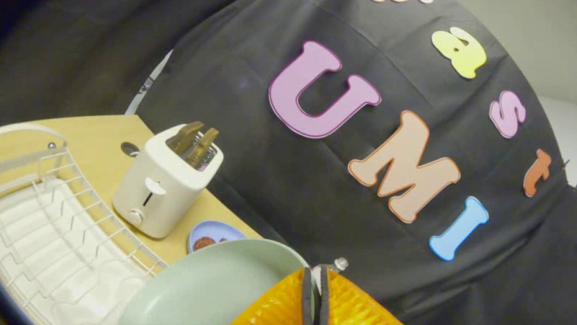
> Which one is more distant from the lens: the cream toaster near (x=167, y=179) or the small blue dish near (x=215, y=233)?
The small blue dish, I'd say.
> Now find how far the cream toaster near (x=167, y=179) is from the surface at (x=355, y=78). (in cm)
Around 63.5 cm.
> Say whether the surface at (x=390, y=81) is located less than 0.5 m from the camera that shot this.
Nope
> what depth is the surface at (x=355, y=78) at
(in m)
Its depth is about 0.696 m.
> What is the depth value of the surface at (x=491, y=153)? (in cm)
Estimated at 66.0 cm.
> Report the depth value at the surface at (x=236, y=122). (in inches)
Around 29.5 in.
